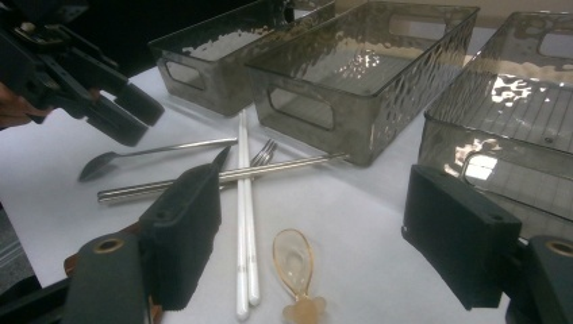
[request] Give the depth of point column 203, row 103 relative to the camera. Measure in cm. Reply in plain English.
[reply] It's about 39.9 centimetres away.
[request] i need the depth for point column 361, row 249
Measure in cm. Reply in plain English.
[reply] About 21.5 centimetres from the camera.
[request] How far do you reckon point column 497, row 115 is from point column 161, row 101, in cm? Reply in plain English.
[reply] approx 43.5 centimetres
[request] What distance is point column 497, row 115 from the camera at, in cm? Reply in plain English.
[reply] That's 31.6 centimetres.
